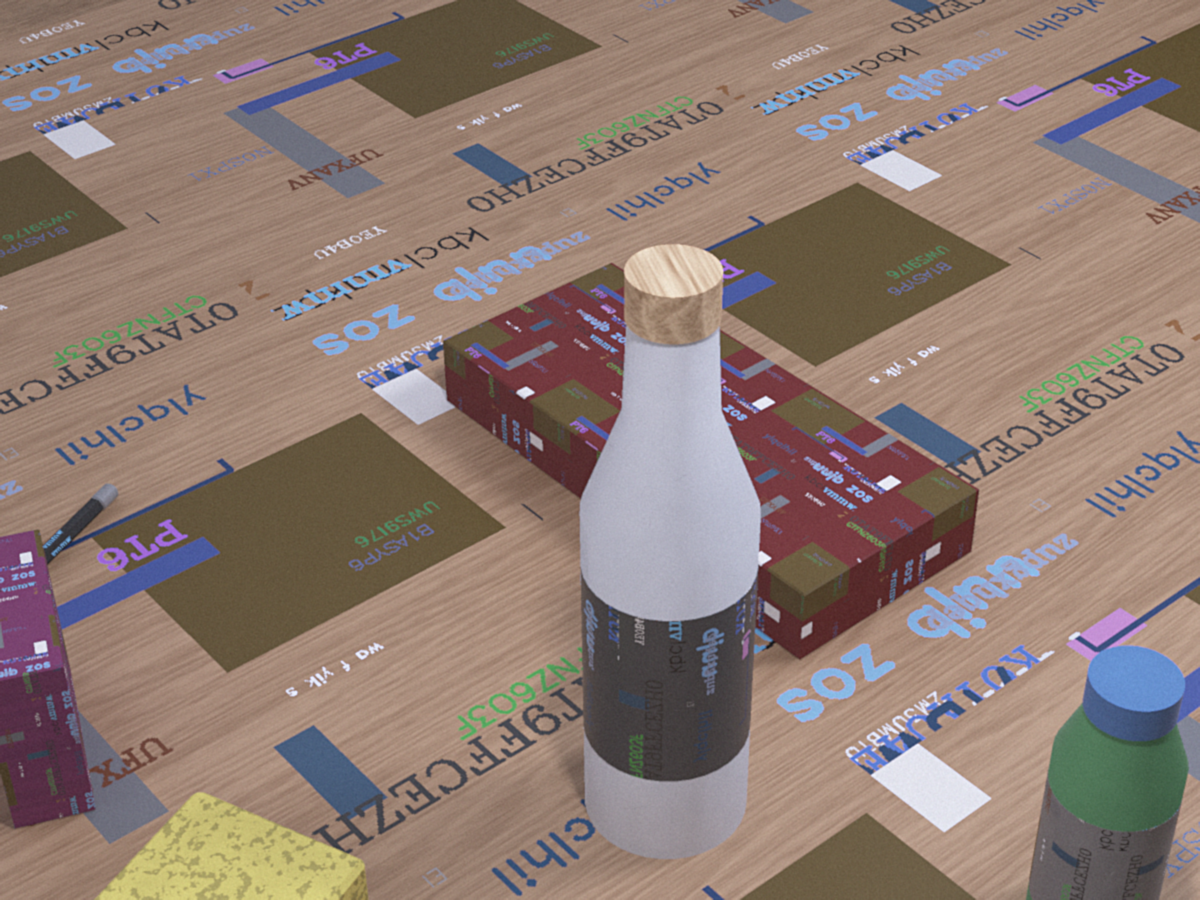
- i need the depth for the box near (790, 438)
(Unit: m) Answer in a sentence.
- Seen from the camera, the box near (790, 438) lies at a depth of 0.887m.
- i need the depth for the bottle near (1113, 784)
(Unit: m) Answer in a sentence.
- Seen from the camera, the bottle near (1113, 784) lies at a depth of 0.656m.
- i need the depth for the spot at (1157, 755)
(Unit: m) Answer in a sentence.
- Seen from the camera, the spot at (1157, 755) lies at a depth of 0.653m.
